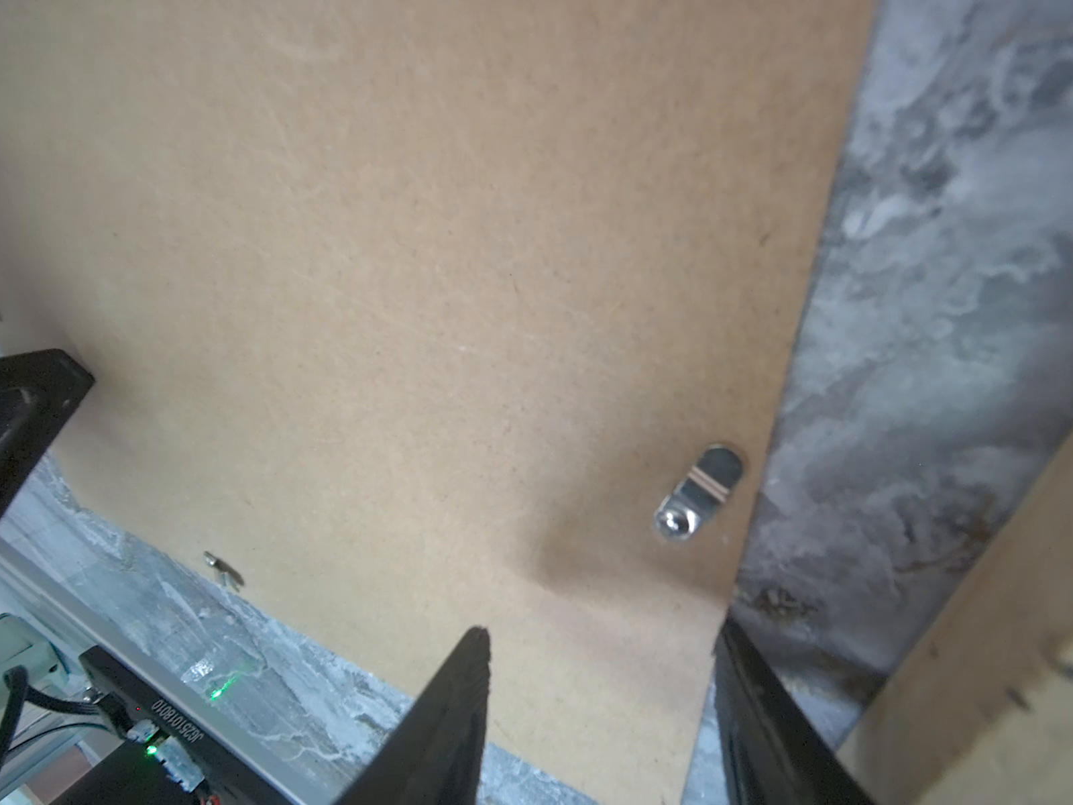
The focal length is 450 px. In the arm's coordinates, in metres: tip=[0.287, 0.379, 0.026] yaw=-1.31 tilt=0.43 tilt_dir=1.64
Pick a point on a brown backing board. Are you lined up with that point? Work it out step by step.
Brown backing board: pixel (413, 253)
Spot straight below the gripper: (614, 611)
Offset right in the picture ≈ -0.037 m
Offset up in the picture ≈ 0.073 m
Picture right, in the arm's axes = (cos(yaw), sin(yaw)) = (cos(-1.31), sin(-1.31)) = (0.258, -0.966)
Picture up, in the arm's axes = (-sin(yaw), cos(yaw)) = (0.966, 0.258)
Move = offset right · picture right + offset up · picture up = -0.037 · (0.258, -0.966) + 0.073 · (0.966, 0.258) = (0.061, 0.055) m
Goal = tip + move = (0.287, 0.379) + (0.061, 0.055) = (0.348, 0.434) m
Distance to move = √(0.061² + 0.055²) = 0.082 m
Lined up (within 0.02 m)? 0.082 ≥ 0.02, so no
